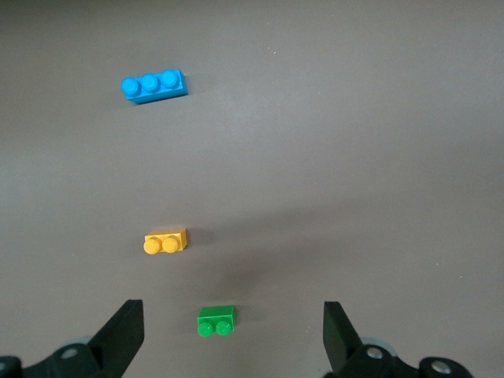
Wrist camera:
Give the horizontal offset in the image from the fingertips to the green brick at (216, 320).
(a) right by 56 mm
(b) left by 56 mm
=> b
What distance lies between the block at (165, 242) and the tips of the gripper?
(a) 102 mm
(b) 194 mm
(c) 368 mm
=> c
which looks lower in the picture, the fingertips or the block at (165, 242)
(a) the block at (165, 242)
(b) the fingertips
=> b
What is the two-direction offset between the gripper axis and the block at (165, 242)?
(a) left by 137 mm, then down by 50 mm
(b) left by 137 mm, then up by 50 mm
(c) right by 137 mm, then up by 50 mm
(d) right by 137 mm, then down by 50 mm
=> a
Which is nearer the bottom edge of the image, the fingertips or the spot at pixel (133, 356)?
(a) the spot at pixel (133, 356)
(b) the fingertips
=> a
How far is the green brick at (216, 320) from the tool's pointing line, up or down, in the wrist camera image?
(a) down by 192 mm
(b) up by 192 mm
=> a
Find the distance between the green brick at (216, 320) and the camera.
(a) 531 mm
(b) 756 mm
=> a
